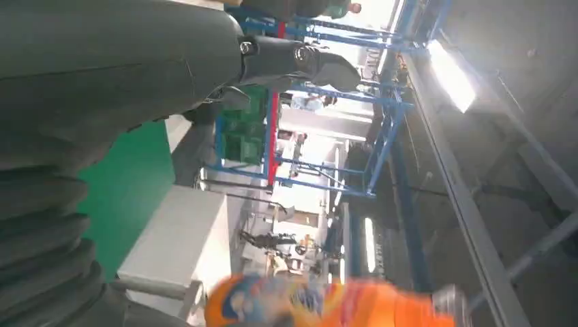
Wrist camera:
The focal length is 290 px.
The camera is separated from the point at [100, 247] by 64.3 centimeters.
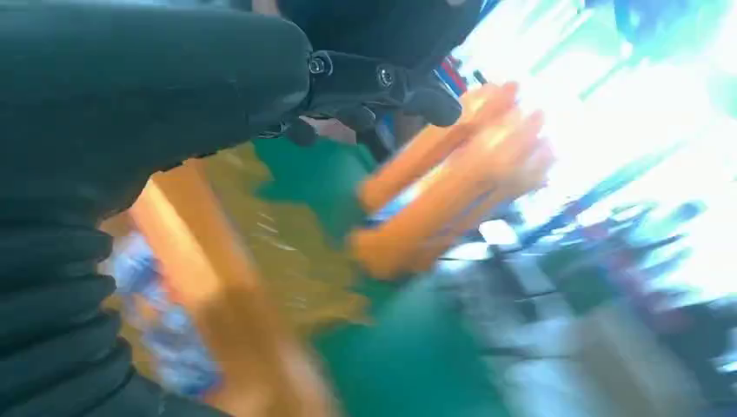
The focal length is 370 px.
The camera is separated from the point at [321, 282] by 42.5 centimeters.
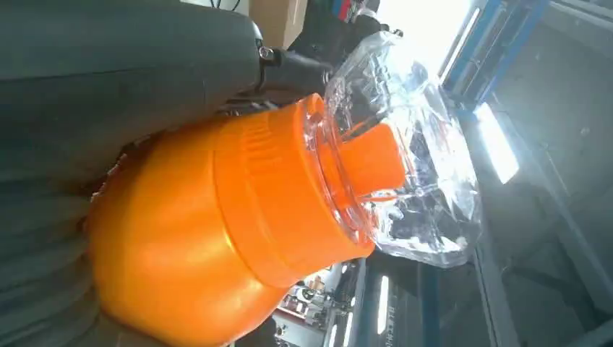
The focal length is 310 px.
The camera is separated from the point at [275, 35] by 100.1 centimeters.
